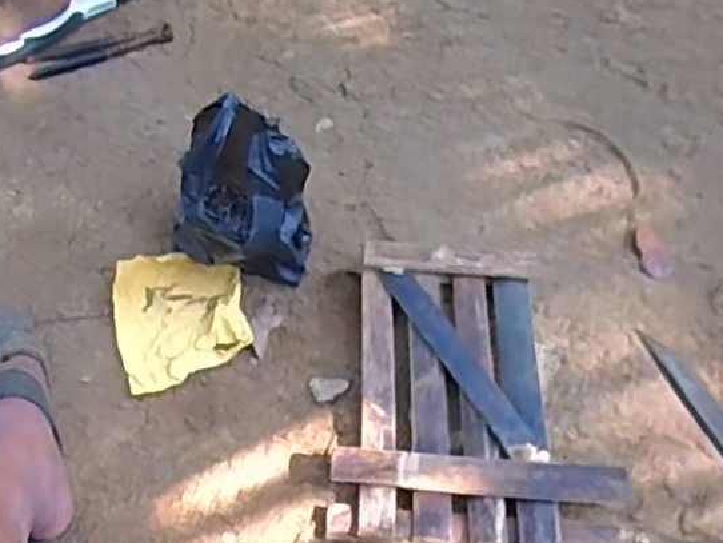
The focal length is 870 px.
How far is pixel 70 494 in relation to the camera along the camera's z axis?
803mm

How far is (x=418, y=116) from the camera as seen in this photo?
1.23m

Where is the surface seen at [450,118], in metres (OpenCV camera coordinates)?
(0.118, -0.208, 1.235)

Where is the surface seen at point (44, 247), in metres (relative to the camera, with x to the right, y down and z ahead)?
(-0.398, -0.030, 1.062)

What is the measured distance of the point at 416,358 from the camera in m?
0.95

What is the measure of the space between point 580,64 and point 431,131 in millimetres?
280

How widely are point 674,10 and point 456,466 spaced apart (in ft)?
3.03

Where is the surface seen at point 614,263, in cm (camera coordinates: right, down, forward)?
(30.3, -0.7, 109.6)

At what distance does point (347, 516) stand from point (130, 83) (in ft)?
2.40

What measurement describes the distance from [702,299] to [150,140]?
72.7 cm

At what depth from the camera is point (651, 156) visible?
3.979 feet

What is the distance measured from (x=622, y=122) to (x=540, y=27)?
0.23 meters

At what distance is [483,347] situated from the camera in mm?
972

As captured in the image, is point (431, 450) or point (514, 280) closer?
point (431, 450)

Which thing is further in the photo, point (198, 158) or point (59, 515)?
point (198, 158)

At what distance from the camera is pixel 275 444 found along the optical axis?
35.69 inches

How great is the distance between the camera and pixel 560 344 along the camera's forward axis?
100.4 cm

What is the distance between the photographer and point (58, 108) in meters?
1.21

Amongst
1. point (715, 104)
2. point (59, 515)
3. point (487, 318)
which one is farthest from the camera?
point (715, 104)

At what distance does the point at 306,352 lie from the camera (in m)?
0.99

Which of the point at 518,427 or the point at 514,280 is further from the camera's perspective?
the point at 514,280

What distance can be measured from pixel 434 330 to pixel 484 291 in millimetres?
88

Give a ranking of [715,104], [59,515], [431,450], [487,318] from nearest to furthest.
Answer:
1. [59,515]
2. [431,450]
3. [487,318]
4. [715,104]
